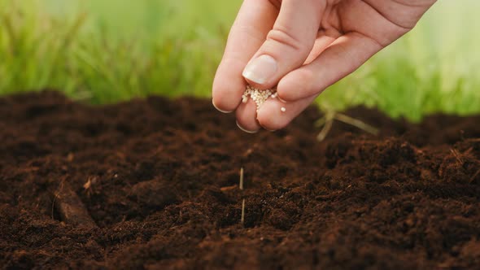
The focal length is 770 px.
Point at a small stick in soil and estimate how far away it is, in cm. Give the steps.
Pixel: (72, 207)
Edges: (58, 189), (87, 227)
Span in the image = √((87 - 58)² + (227 - 189)²) = 48 px
Actual span ≈ 2.3 cm
Depth = focal length × actual span / span in the image = 770 × 2.3 / 48 = 36.9 cm
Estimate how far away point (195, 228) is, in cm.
32.3
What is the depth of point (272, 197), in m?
0.352
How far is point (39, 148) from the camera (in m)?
0.459
